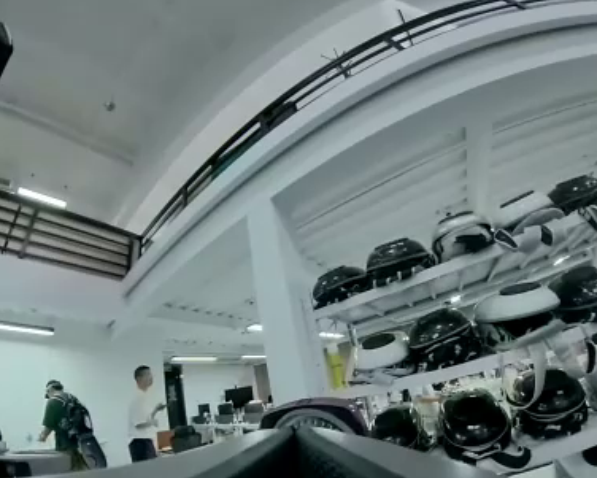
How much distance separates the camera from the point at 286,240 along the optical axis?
1518mm

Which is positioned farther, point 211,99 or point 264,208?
point 211,99

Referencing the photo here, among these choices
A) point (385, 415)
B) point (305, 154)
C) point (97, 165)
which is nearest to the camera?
point (385, 415)

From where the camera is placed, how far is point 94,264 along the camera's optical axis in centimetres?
267.5

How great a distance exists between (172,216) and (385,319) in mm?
2873

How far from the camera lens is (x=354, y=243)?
2.82 meters

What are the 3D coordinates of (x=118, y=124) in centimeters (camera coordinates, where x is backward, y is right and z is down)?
(-341.9, -284.2, -203.0)

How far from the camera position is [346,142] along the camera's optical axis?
141.5 centimetres

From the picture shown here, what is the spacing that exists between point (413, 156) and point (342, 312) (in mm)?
1397

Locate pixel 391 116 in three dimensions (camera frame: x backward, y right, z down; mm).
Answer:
(-1307, 504, -699)

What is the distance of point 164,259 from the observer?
228.2 centimetres

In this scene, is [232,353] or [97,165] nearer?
[97,165]

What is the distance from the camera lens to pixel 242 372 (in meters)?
5.68

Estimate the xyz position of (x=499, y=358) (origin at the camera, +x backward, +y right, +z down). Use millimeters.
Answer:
(-687, 787, 403)

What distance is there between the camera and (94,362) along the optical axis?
2814 millimetres

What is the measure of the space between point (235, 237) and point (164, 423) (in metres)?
3.98

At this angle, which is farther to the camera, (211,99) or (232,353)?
(232,353)

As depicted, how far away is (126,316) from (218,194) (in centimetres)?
228.3

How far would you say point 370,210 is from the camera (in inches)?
92.47

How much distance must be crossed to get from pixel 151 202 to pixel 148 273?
106.12 inches

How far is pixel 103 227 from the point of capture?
306.8 centimetres

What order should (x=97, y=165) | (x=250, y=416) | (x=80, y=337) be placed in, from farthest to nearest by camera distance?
(x=250, y=416)
(x=97, y=165)
(x=80, y=337)

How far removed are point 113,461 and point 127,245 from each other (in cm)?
342.8
